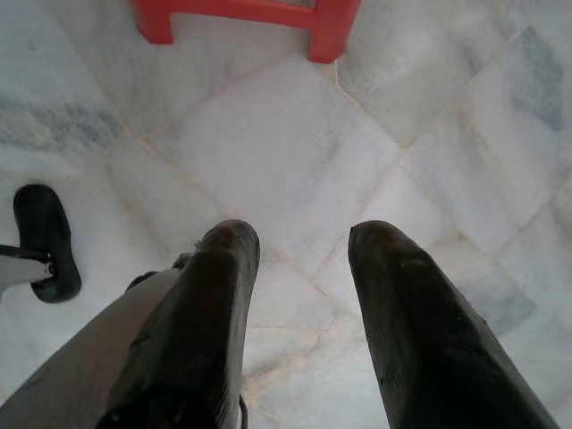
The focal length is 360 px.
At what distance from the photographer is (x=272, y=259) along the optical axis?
63.7 centimetres

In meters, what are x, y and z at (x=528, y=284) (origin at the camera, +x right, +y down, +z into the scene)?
(0.477, 0.143, 0.703)

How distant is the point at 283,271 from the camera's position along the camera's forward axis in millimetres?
641

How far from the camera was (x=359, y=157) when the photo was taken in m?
0.641

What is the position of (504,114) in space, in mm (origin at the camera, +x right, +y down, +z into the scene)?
(410, -181, 670)

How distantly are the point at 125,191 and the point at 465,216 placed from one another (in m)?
0.611

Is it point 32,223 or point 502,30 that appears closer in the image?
point 32,223

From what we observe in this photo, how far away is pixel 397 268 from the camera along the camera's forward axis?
2.80 inches

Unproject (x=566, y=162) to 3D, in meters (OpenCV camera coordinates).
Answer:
(0.543, -0.096, 0.692)

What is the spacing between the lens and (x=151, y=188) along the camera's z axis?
0.605 metres

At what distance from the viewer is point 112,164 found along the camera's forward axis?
1.954 ft

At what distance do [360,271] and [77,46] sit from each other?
66.5cm

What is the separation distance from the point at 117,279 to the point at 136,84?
32.8 centimetres

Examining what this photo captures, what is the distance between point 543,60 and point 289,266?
0.613m

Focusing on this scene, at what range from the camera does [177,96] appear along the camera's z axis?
599 millimetres

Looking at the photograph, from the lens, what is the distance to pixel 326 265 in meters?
0.649

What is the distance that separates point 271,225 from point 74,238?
329 millimetres

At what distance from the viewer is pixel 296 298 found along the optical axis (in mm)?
647

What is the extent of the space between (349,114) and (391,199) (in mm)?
171

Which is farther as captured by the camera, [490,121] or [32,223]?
[490,121]
